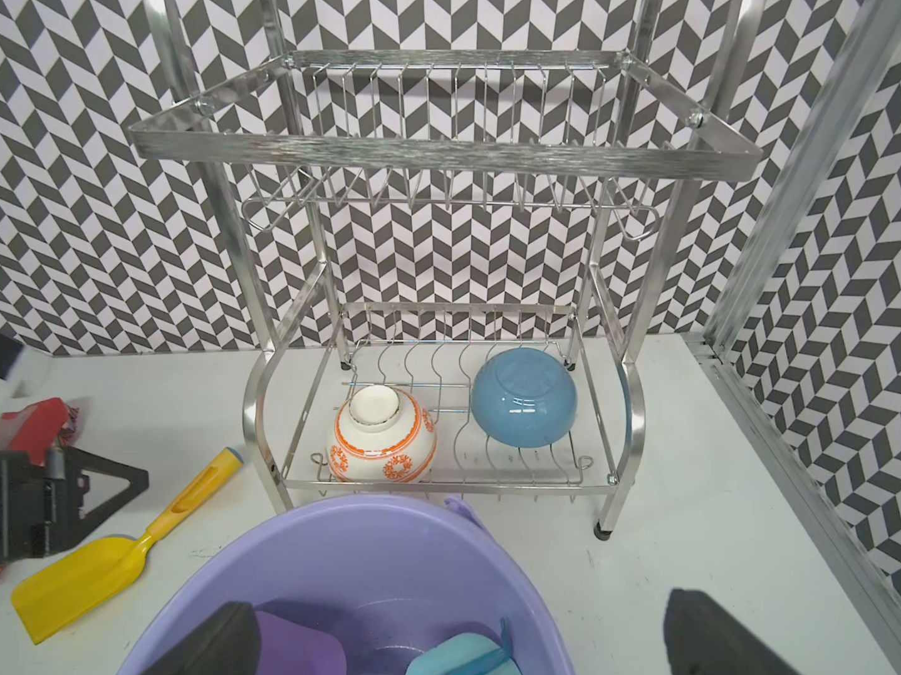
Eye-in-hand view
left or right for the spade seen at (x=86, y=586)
left

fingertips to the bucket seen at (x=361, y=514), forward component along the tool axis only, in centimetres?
about 12.7 centimetres

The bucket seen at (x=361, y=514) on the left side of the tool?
yes

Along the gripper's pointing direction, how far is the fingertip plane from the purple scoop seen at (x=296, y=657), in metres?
about 0.092 metres

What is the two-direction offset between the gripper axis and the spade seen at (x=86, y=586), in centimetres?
32.0 centimetres left / 24.1 centimetres down

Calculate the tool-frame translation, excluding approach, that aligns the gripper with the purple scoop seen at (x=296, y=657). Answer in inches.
3.4 inches left / 6.7 inches down

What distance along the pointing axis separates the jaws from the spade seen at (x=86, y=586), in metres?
about 0.193 metres

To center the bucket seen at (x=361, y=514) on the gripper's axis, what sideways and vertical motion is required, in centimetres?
4.7 centimetres left / 9.5 centimetres down

